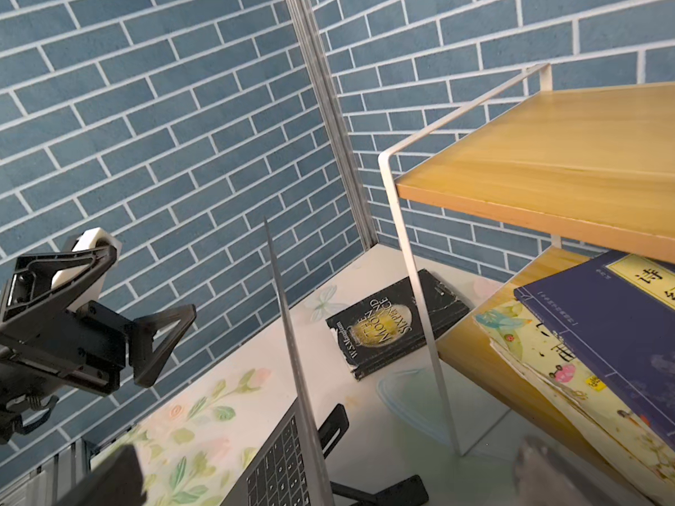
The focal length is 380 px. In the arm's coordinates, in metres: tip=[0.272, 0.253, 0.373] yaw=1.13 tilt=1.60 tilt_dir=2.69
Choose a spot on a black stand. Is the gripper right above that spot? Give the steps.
Black stand: at (380, 503)
Where the gripper would land: below the image
Gap right in the image ~ -0.039 m
Gap up in the image ~ 0.217 m
Image right, in the arm's axes = (cos(yaw), sin(yaw)) = (cos(1.13), sin(1.13)) = (0.427, 0.904)
Image up, in the arm's axes = (-sin(yaw), cos(yaw)) = (-0.904, 0.427)
Move = gap right * image right + gap up * image up = -0.039 * (0.427, 0.904) + 0.217 * (-0.904, 0.427) = (-0.213, 0.057) m
New position = tip + move = (0.272, 0.253) + (-0.213, 0.057) = (0.059, 0.310) m
Distance to move = sqrt((-0.213)**2 + 0.057**2) = 0.220 m
Lined up (within 0.02 m)? 0.220 >= 0.02, so no
